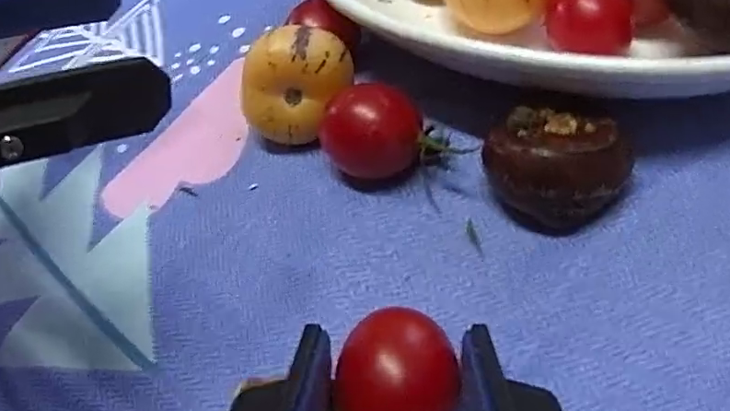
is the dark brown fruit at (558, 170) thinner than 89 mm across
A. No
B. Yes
B. Yes

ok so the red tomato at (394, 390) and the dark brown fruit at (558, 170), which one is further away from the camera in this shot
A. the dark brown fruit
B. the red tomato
A. the dark brown fruit

